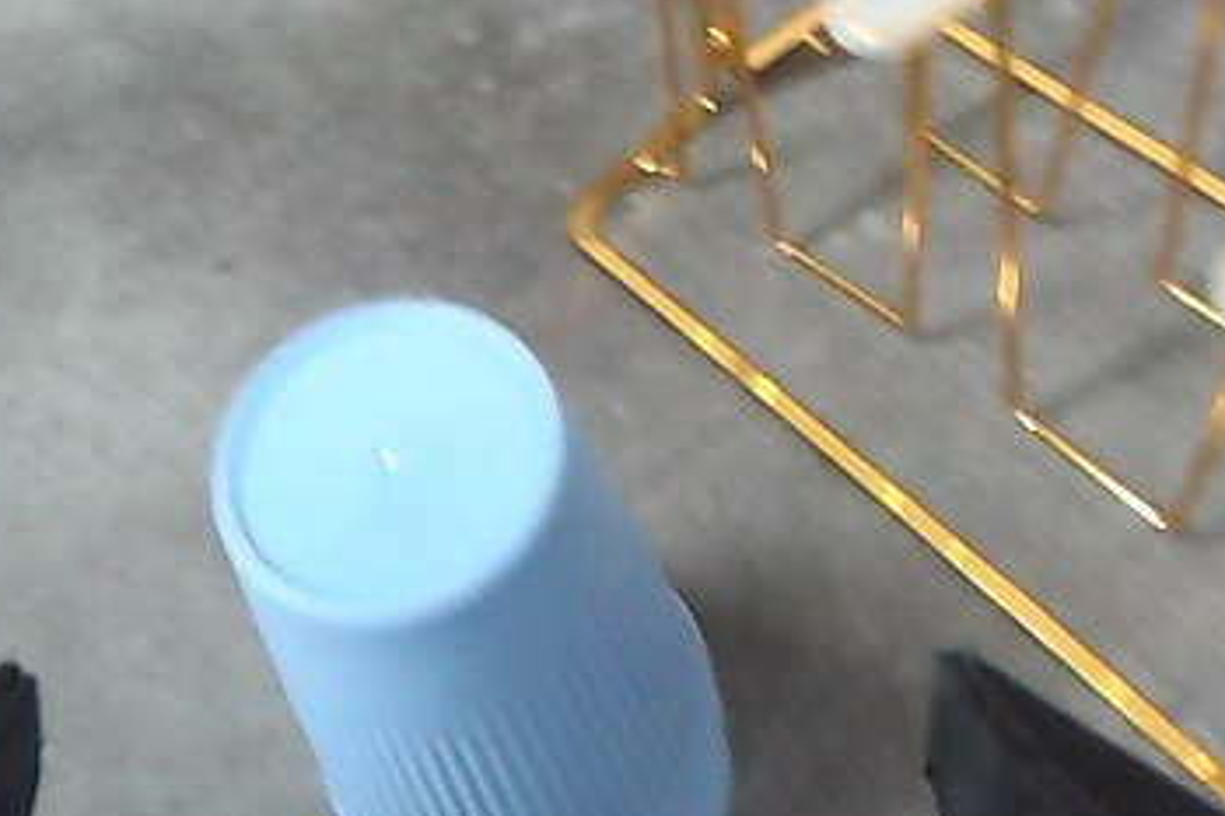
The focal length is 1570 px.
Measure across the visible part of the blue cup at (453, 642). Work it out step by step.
Actual size ≈ 6.9 cm
Opposite edges: (296, 709), (657, 557)
Apparent size = √((657 - 296)² + (709 - 557)²) = 392 px
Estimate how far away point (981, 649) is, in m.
0.36
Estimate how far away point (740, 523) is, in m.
0.39
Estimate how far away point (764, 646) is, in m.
0.37
